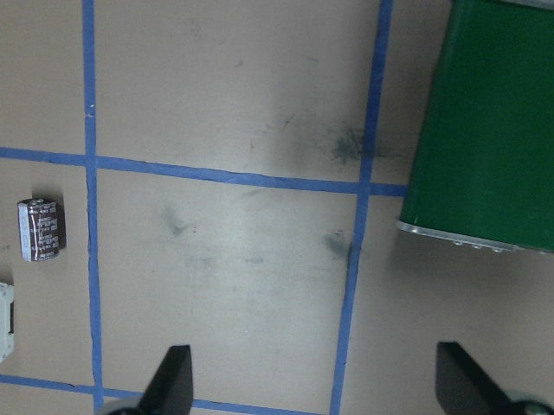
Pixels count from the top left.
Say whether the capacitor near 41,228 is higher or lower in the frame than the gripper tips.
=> higher
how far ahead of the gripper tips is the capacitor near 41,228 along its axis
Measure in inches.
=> 7.5
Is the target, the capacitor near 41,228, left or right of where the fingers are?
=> left
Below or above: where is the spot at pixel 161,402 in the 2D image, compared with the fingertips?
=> below
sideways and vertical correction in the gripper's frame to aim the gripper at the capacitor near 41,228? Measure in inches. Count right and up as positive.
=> [-8.6, 0.8]
